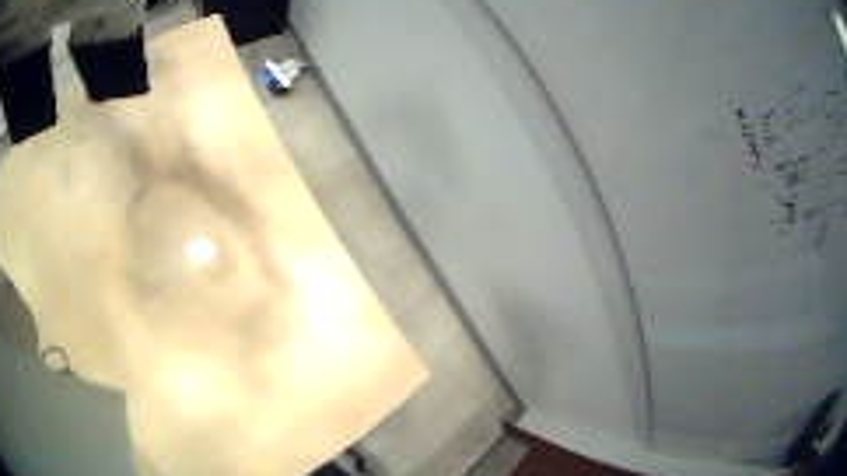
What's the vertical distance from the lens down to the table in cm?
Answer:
It's 38.8cm up.
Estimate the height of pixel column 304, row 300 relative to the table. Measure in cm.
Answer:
Its height is 0.0cm.
